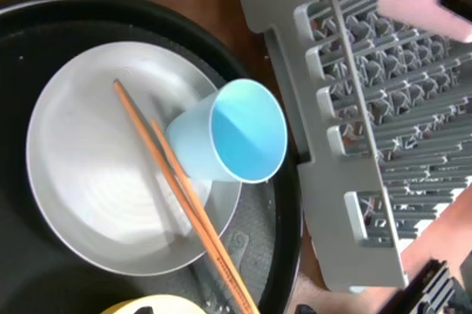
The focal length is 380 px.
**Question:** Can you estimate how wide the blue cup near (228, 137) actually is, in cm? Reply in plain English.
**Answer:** Just about 9.0 centimeters.

